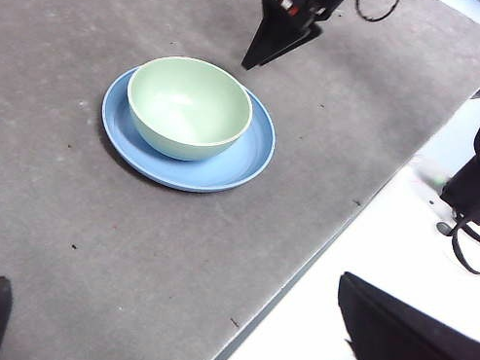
**Question:** Euclidean distance, fingertips → the plate near (242, 155)?
**Answer:** Approximately 0.39m.

**Question:** Is the closest approach of the TCP's axis to the bowl near (184, 107) within 0.02m? True or false?
**Answer:** False.

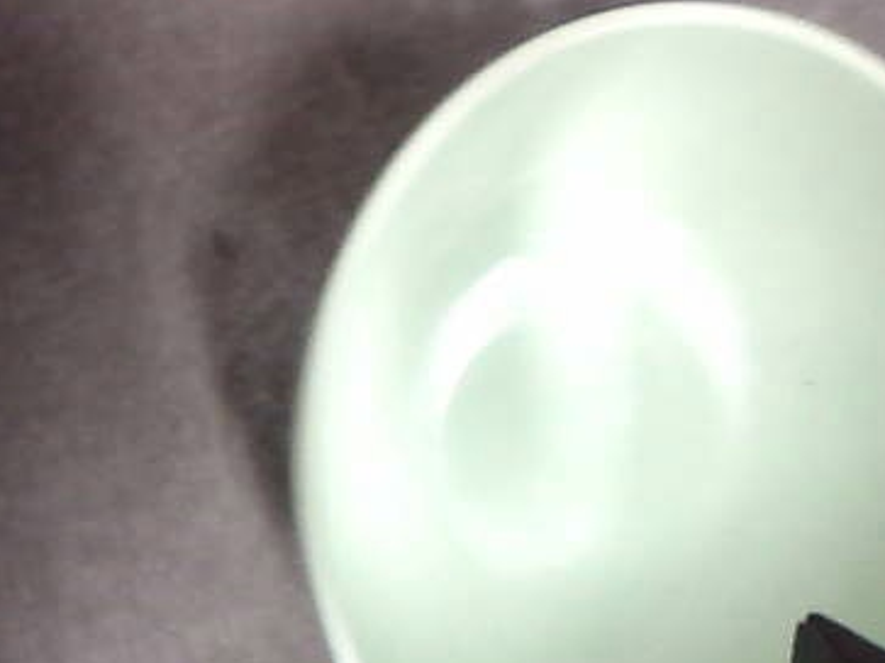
**Question:** Euclidean distance, fingertips → the empty green bowl near (686, 461)?
**Answer:** Approximately 0.11m.

